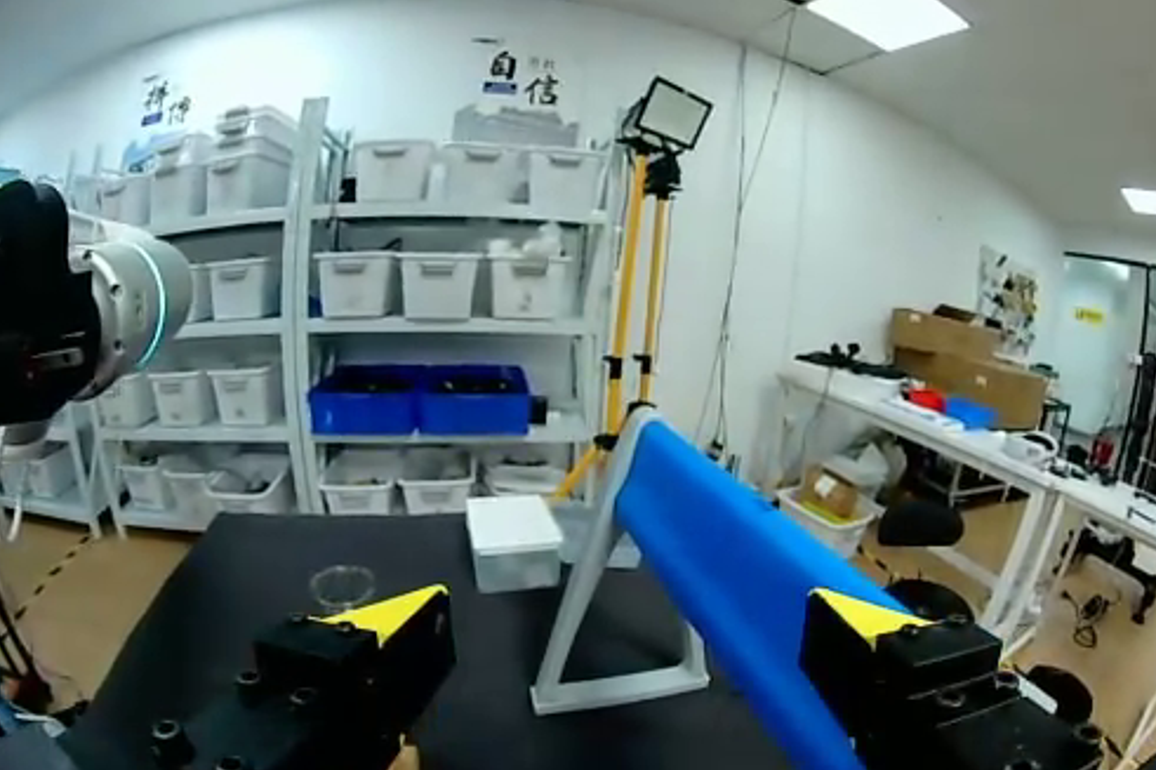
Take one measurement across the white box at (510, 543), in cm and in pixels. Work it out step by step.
Actual size ≈ 10.8 cm
Opposite edges: (469, 543), (563, 543)
Size in the image = 563 − 469 = 94 px
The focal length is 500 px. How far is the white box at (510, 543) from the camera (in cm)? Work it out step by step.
Depth = focal length × actual size / size in the image = 500 × 10.8 / 94 = 57.4 cm
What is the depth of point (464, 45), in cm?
178.1
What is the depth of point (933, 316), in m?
2.663
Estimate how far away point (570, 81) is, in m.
2.001
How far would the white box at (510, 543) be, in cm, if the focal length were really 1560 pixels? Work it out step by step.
Depth = focal length × actual size / size in the image = 1560 × 10.8 / 94 = 179.2 cm
